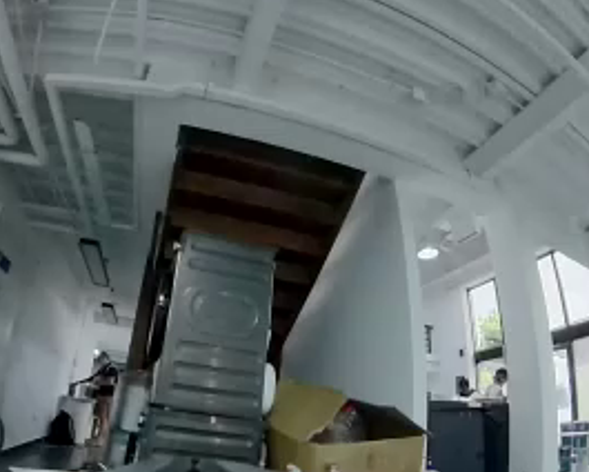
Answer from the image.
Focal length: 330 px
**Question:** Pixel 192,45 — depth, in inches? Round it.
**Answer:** 66 in

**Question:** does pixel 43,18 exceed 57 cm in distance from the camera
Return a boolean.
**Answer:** true

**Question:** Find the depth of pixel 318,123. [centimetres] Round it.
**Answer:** 188 cm

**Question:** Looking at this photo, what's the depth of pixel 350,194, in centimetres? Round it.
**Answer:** 245 cm

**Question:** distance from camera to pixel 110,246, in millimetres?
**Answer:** 3126 mm

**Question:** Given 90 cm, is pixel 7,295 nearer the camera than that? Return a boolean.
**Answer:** false

